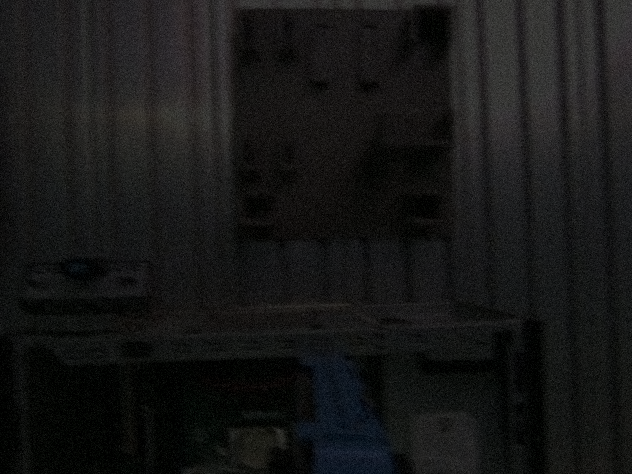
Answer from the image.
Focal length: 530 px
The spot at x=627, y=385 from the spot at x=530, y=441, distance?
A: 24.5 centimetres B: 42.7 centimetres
A: 24.5 centimetres
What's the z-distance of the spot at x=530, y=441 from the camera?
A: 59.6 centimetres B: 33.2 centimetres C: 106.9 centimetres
B: 33.2 centimetres
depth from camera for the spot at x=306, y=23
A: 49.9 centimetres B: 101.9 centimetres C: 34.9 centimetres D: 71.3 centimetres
A: 49.9 centimetres
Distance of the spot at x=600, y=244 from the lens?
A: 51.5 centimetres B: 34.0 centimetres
A: 51.5 centimetres
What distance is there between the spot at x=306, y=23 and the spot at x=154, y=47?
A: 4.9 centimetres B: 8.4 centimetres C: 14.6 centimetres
C: 14.6 centimetres
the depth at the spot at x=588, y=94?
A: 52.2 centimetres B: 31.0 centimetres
A: 52.2 centimetres
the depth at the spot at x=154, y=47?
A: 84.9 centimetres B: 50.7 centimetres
B: 50.7 centimetres
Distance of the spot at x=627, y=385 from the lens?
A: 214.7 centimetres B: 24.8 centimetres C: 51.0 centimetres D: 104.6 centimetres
C: 51.0 centimetres
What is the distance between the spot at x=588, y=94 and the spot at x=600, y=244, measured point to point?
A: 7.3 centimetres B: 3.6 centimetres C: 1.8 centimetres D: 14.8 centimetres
D: 14.8 centimetres
